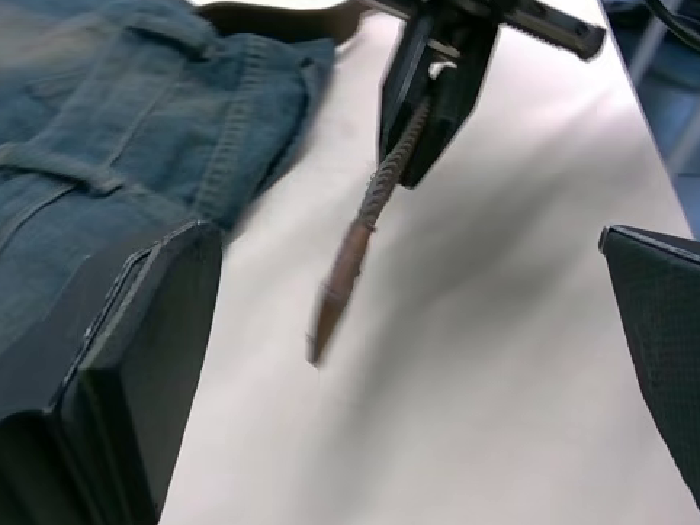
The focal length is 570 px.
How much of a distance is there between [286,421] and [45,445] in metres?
0.15

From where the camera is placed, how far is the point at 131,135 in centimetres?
29.2

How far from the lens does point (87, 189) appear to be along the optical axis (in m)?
0.25

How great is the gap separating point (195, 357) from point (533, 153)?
29.6 cm

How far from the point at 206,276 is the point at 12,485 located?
41mm

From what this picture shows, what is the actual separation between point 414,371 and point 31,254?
0.15 m

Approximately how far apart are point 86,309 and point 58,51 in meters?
0.35

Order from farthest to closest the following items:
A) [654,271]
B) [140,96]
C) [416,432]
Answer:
[140,96] > [416,432] > [654,271]

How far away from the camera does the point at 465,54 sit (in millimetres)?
220

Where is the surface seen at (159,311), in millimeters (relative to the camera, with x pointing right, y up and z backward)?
(-23, -6, -70)

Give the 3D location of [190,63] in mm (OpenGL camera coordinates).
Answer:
(-98, 122, -347)

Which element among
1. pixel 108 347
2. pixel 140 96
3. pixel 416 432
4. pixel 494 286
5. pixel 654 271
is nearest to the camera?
pixel 108 347

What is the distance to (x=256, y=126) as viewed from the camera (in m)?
0.31

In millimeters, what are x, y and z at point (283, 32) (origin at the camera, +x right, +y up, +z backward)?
(-46, 159, -391)

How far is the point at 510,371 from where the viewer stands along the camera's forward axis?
0.23m

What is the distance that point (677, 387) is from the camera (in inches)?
3.09

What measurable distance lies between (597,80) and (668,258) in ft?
1.23

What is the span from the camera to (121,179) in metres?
0.25

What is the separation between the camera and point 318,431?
0.20 m

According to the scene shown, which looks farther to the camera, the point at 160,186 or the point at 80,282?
the point at 160,186

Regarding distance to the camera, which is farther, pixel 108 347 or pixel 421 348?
pixel 421 348

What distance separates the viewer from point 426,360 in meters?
0.23

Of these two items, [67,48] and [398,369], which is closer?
[398,369]
